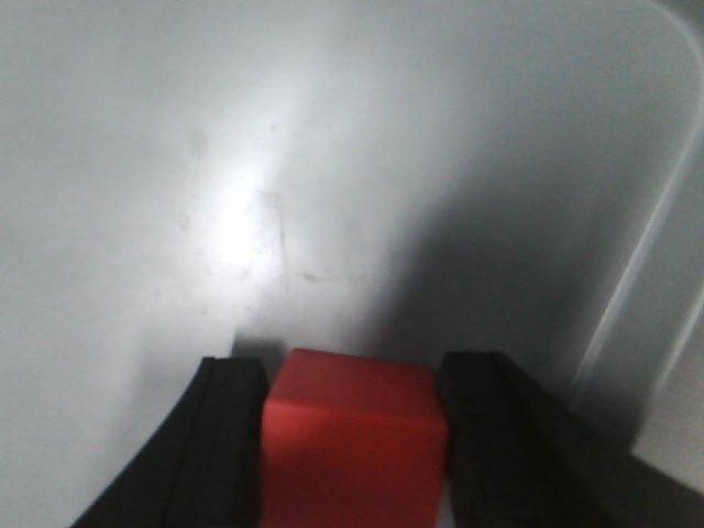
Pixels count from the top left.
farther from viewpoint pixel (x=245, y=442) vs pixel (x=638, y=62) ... pixel (x=638, y=62)
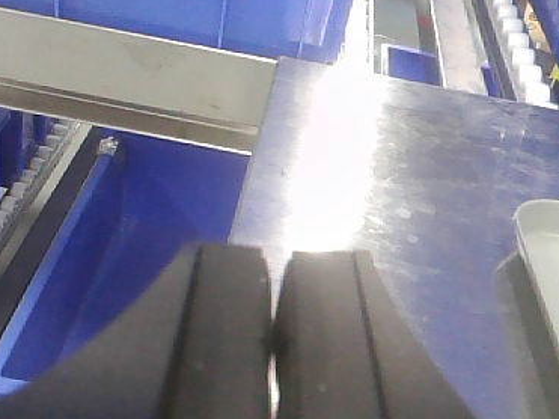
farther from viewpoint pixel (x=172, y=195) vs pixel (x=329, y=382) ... pixel (x=172, y=195)
